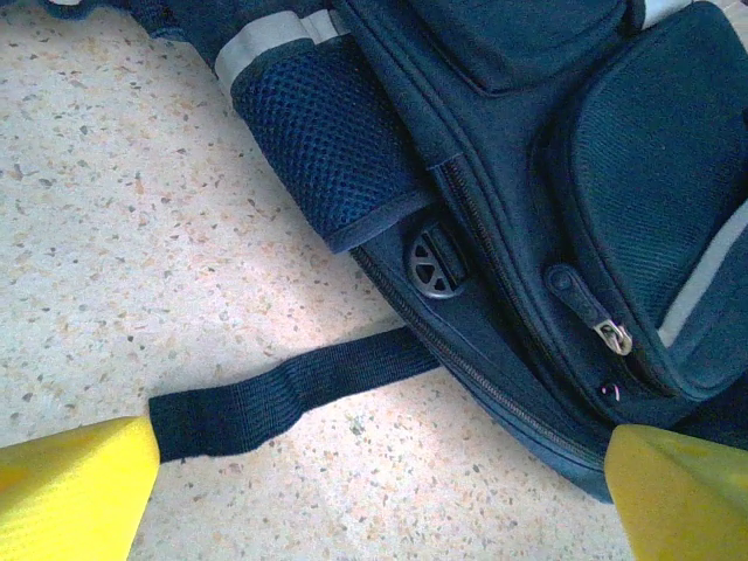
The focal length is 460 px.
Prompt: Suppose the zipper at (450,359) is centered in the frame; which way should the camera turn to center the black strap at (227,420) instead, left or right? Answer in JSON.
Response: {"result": "left"}

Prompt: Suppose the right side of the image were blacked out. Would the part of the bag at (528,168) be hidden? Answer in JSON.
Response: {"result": "yes"}

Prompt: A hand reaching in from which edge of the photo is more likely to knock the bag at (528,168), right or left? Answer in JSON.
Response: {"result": "right"}

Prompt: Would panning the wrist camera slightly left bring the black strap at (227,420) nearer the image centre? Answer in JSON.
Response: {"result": "yes"}

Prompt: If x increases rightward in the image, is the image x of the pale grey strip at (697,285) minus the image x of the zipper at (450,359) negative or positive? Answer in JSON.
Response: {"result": "positive"}

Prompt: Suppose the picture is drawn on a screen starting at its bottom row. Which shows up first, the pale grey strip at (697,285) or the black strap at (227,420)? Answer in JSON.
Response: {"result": "the black strap"}

